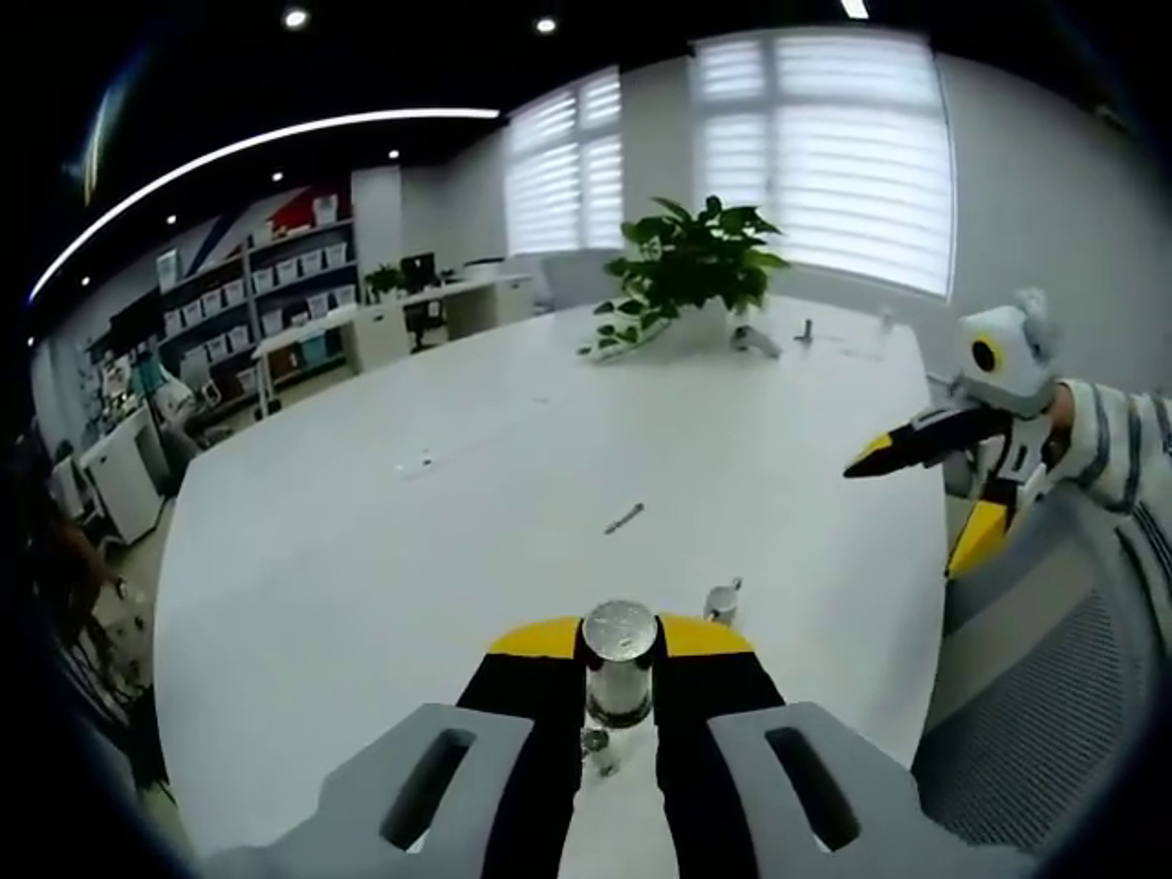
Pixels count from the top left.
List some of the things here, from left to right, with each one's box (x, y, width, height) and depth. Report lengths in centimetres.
white desk: [156, 300, 791, 577], 30.8 cm
white storage bin: [298, 249, 26, 26], 315.6 cm
white storage bin: [308, 293, 22, 26], 339.0 cm
white storage bin: [313, 194, 26, 31], 297.4 cm
white storage bin: [324, 242, 24, 25], 333.9 cm
white window blind: [505, 70, 118, 185], 294.9 cm
green potted plant: [579, 196, 208, 159], 68.4 cm

